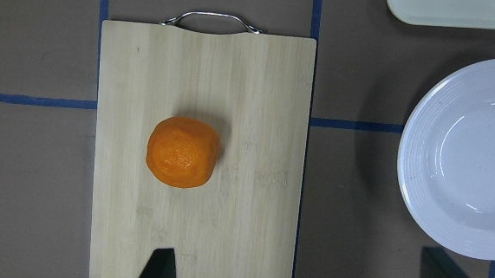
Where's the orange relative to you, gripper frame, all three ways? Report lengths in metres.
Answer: 0.090 to the left, 0.001 up and 0.239 forward
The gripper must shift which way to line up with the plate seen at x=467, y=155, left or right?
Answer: right
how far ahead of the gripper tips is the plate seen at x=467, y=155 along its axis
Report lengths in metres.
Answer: 0.296
